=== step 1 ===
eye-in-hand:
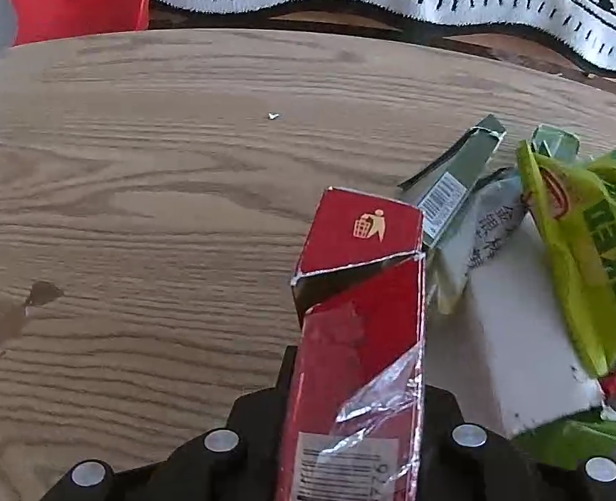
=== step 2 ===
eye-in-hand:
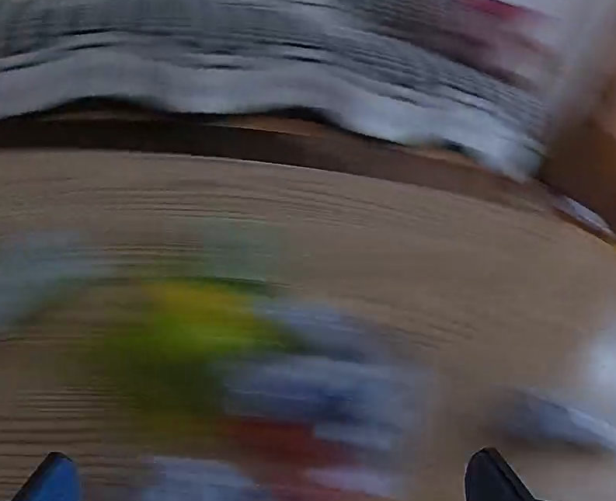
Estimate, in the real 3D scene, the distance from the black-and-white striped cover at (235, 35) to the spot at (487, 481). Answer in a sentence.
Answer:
I'd say 0.934 m.
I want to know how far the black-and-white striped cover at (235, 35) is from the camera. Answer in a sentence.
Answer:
It's about 0.873 m away.
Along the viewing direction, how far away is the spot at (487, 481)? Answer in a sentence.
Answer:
The camera is 0.090 m from the spot at (487, 481).
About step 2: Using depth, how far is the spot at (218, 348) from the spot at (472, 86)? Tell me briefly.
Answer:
About 1.090 m.
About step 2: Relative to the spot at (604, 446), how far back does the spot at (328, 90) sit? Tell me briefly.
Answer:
Something like 0.683 m.
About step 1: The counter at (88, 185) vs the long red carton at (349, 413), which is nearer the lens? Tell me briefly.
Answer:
The long red carton, it seems.
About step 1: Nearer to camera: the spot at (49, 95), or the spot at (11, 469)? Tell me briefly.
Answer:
Looks like the spot at (11, 469).
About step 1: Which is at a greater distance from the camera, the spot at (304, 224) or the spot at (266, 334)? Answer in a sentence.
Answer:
I'd go with the spot at (304, 224).
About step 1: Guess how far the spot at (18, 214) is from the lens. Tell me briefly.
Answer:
0.204 m or so.
